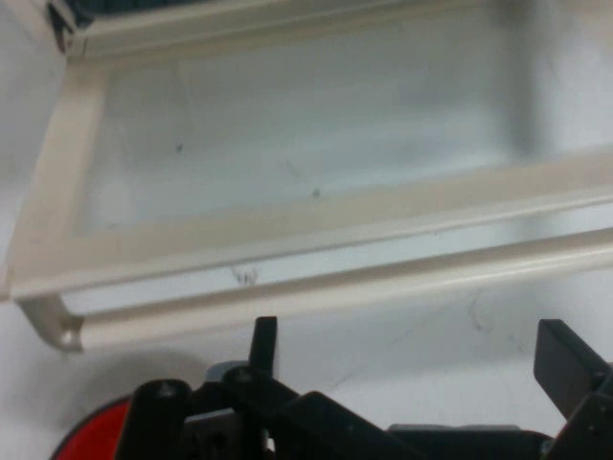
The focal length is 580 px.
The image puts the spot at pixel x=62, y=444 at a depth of 371 millimeters.
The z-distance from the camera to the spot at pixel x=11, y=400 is 424 millimeters.
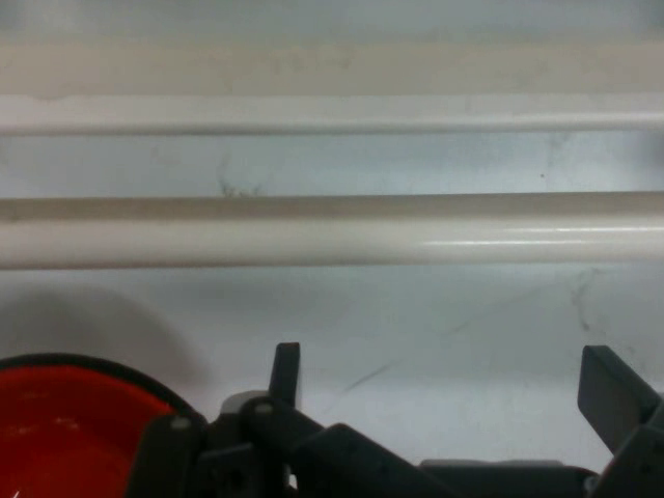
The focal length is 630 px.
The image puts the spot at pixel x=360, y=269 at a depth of 301 millimeters.
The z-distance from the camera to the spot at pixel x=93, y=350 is 291 millimeters.
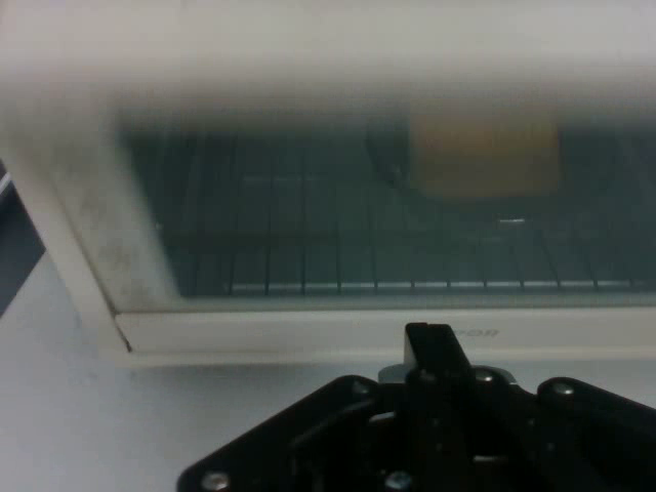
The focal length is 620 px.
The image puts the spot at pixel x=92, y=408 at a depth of 386 millimeters.
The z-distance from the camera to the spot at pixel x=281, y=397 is 390 millimeters.
